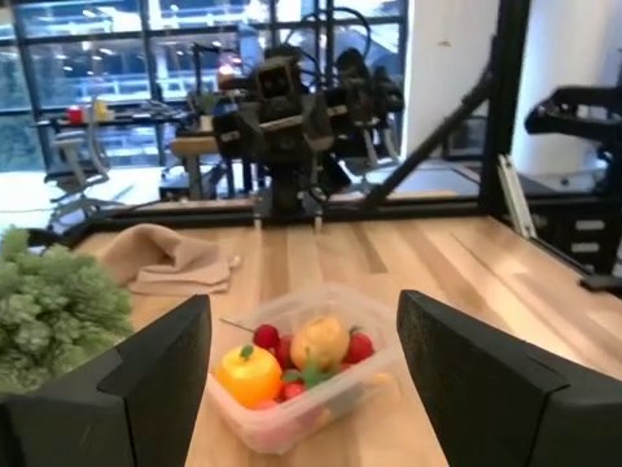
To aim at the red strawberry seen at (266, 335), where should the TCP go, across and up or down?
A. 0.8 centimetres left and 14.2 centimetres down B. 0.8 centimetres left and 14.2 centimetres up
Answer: A.
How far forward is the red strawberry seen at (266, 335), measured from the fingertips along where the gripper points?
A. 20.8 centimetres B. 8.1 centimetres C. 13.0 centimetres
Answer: A.
